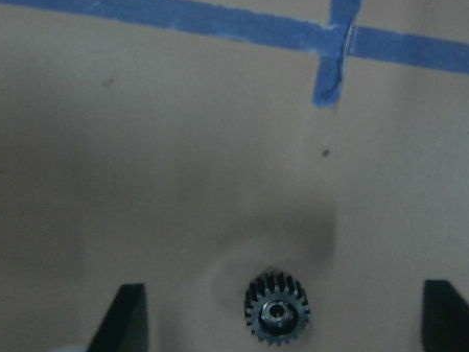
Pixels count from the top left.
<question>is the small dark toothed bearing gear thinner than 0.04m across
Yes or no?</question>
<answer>Yes</answer>
